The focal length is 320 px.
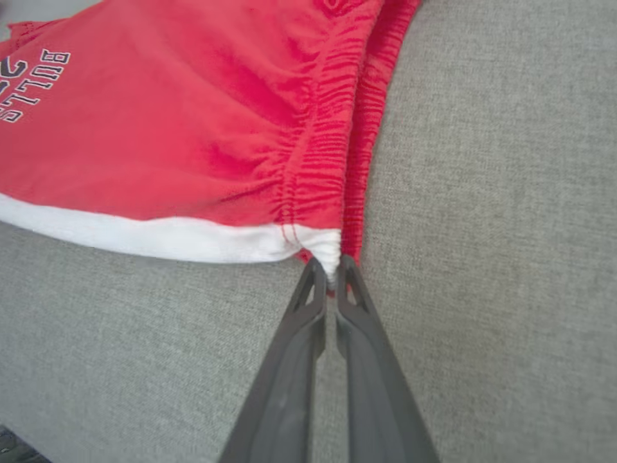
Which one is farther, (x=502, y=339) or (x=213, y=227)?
(x=213, y=227)

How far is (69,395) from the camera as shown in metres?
0.145

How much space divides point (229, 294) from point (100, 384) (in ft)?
0.233

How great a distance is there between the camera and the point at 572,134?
4.05 inches

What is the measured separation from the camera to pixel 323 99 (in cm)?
13.0

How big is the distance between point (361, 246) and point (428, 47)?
97 millimetres

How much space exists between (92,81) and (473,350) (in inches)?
9.07

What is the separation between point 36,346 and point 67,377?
27 mm

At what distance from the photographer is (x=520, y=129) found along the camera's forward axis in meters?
0.109

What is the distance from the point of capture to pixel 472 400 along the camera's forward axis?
90 mm

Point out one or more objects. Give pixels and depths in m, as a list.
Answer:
- garment (187, 128): 0.152 m

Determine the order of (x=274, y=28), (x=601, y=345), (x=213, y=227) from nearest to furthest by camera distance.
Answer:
(x=601, y=345) < (x=213, y=227) < (x=274, y=28)

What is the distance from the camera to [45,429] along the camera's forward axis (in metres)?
0.150

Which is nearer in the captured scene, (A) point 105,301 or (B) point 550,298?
(B) point 550,298

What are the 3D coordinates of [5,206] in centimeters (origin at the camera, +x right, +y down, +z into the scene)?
(-16.0, -1.3, 17.4)

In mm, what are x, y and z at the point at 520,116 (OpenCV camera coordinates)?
(81, -44, 111)

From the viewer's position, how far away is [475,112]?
0.384ft

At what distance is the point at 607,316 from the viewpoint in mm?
84
